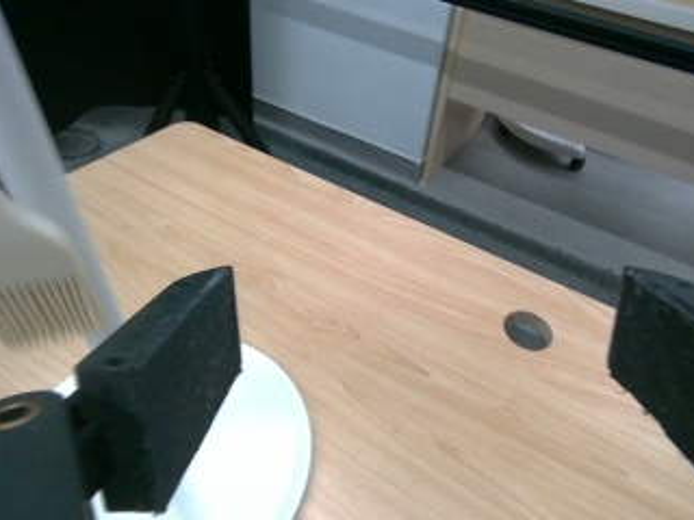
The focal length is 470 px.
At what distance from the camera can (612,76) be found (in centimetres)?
115.7

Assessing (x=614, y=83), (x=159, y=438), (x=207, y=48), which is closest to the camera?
(x=159, y=438)

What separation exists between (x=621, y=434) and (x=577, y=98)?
1.11 meters

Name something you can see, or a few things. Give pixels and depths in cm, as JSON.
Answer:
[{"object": "pole", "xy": [37, 152], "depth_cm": 16.3}]

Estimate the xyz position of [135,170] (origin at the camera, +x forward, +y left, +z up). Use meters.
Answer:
(0.603, 0.259, 0.111)

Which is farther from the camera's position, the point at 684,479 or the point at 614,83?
the point at 614,83

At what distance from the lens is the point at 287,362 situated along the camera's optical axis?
1.363 ft

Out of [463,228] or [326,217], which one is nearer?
[326,217]

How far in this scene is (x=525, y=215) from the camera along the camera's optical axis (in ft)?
4.99

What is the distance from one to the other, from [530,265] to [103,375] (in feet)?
4.63

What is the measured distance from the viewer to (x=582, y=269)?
4.431 feet

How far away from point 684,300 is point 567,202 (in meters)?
1.69

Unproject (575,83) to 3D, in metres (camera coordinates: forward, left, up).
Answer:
(1.213, -0.614, 0.475)

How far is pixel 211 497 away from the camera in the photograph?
0.32 metres

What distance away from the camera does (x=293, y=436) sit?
0.36 m

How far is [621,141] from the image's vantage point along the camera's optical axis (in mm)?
1232

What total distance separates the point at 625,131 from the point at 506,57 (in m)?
0.38

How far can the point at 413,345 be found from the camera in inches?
17.09
